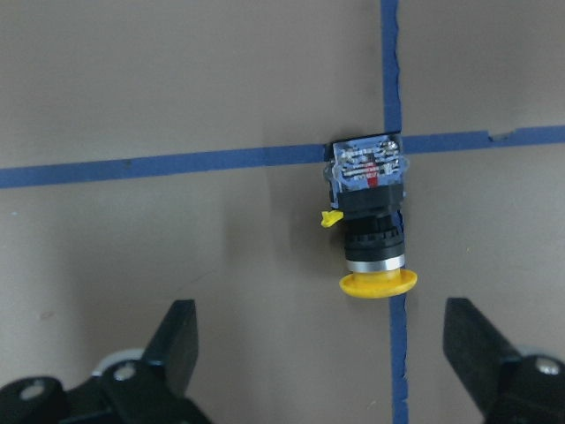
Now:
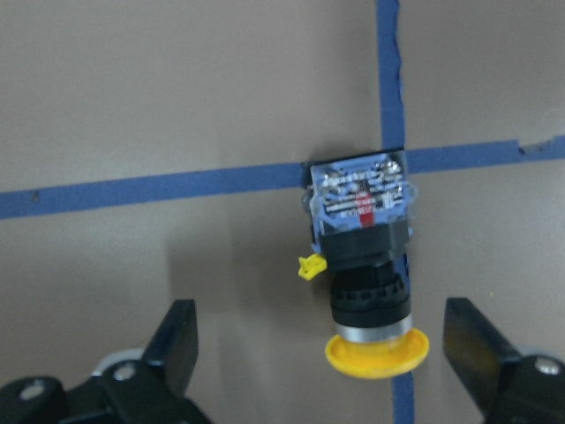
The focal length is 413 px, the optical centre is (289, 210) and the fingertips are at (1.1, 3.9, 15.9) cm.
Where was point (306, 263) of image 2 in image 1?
[328, 215]
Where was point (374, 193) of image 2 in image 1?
[378, 163]
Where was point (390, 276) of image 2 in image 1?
[389, 225]
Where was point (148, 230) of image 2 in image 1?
[209, 192]
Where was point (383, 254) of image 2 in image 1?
[384, 208]
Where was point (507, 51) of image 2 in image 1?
[480, 64]
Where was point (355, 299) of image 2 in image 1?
[363, 241]
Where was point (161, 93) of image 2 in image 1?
[221, 89]
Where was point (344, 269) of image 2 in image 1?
[355, 218]
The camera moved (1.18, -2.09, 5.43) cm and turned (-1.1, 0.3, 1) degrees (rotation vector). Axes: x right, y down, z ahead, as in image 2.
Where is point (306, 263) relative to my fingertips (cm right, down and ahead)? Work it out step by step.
Same point in image 1: (328, 215)
Lens distortion: small
Corrected for the turn = (328, 215) rotated by (1.1, -0.3, -1) degrees = (326, 206)
Shift in y = 206 - 263 = -57 px
Pixels from centre = 206 - 210 = -4 px
Depth = (focal length × move down - pixels from centre × move ahead) / shift = (413 × (-2.09) - (-4) × 5.43) / (-57) = (-863.17 - (-21.72)) / (-57) = -841.45 / (-57) = 14.8 cm
Right of the camera = (x - centre x) × depth / focal length = (306 - 289) × 14.8 / 413 = 0.6 cm
Down from the camera = (y - centre y) × depth / focal length = (263 - 210) × 14.8 / 413 = 1.9 cm
From the fingertips = (right, down, depth) - fingertips = (0.6, 1.9, 14.8) - (1.1, 3.9, 15.9) = (-0.5, -2.0, -1.1) cm
Would the fingertips close on that exact spot? no
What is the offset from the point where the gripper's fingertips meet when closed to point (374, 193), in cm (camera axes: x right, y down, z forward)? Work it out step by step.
Same point in image 1: (378, 163)
Lens distortion: small
Corrected for the turn = (378, 163) rotated by (1.1, -0.3, -1) degrees = (375, 153)
Shift in y = 153 - 193 = -40 px
Pixels from centre = 153 - 210 = -57 px
Depth = (focal length × move down - pixels from centre × move ahead) / shift = (413 × (-2.09) - (-57) × 5.43) / (-40) = (-863.17 - (-309.51)) / (-40) = -553.66 / (-40) = 13.8 cm
Right of the camera = (x - centre x) × depth / focal length = (374 - 289) × 13.8 / 413 = 2.8 cm
Down from the camera = (y - centre y) × depth / focal length = (193 - 210) × 13.8 / 413 = -0.6 cm
From the fingertips = (right, down, depth) - fingertips = (2.8, -0.6, 13.8) - (1.1, 3.9, 15.9) = (1.7, -4.5, -2.1) cm
Would the fingertips close on that exact spot? no
